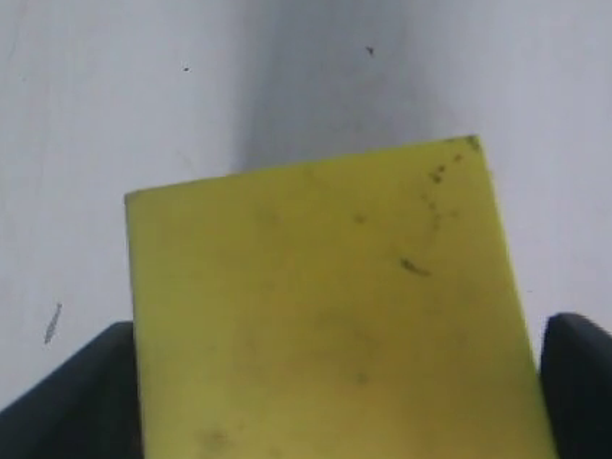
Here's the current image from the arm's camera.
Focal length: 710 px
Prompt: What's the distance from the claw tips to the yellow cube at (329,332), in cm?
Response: 1.3

